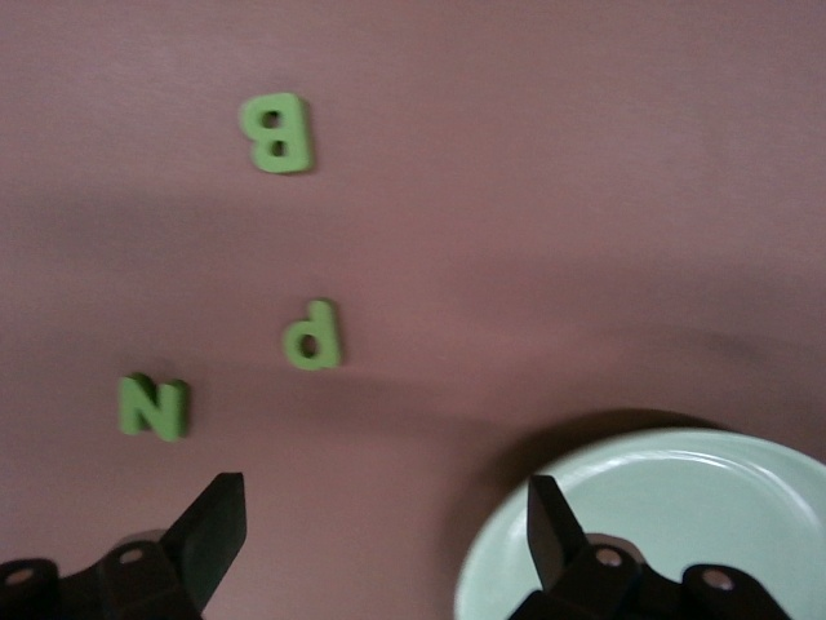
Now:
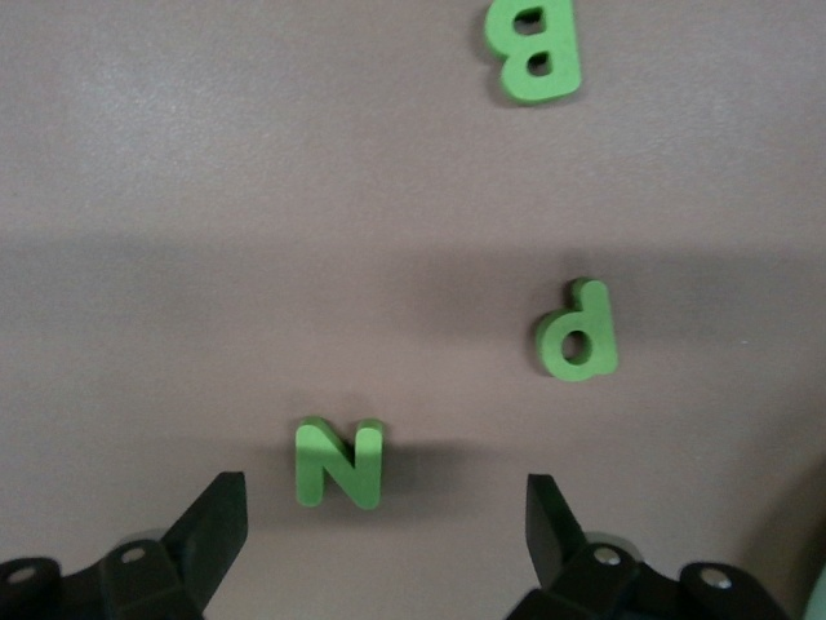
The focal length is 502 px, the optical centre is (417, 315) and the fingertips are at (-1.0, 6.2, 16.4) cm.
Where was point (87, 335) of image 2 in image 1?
out of view
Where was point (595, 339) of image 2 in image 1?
[322, 342]
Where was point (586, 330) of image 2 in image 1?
[315, 334]
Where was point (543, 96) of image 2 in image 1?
[281, 170]
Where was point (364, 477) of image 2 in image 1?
[168, 420]
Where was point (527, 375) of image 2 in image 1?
[275, 361]
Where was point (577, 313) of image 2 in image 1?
[308, 322]
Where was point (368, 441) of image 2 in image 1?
[170, 395]
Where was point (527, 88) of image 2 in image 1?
[269, 164]
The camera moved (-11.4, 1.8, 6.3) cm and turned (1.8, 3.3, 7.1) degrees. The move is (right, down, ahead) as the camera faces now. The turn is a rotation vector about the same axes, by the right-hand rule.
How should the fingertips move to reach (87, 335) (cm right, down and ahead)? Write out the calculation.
In image 1: out of view, so can't triangulate
Estimated depth ≈ 17.0 cm
Right of the camera = (x - centre x) · depth / focal length = (87 - 417) · 17.0 / 502 = -11.2 cm
Down from the camera = (y - centre y) · depth / focal length = (335 - 315) · 17.0 / 502 = 0.7 cm
From the fingertips = (right, down, depth) - fingertips = (-11.2, 0.7, 17.0) - (-1.0, 6.2, 16.4) = (-10.2, -5.5, 0.6) cm
Between the fingers? no
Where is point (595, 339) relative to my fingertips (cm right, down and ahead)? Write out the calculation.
In image 1: (322, 342)
Lens distortion: small
With the camera's turn undone = (322, 342) rotated by (-1.8, -3.3, -7.1) degrees = (297, 372)
Disparity in x = 297 - 595 = -298 px
Pixels from centre = 297 - 417 = -120 px
Depth = (focal length · move right - pixels from centre · move ahead) / disparity = (502 · (-11.4) - (-120) · 6.3) / (-298) = (-5722.8 - (-756)) / (-298) = -4966.8 / (-298) = 16.7 cm
Right of the camera = (x - centre x) · depth / focal length = (595 - 417) · 16.7 / 502 = 5.9 cm
Down from the camera = (y - centre y) · depth / focal length = (339 - 315) · 16.7 / 502 = 0.8 cm
From the fingertips = (right, down, depth) - fingertips = (5.9, 0.8, 16.7) - (-1.0, 6.2, 16.4) = (6.9, -5.4, 0.3) cm
Between the fingers? no
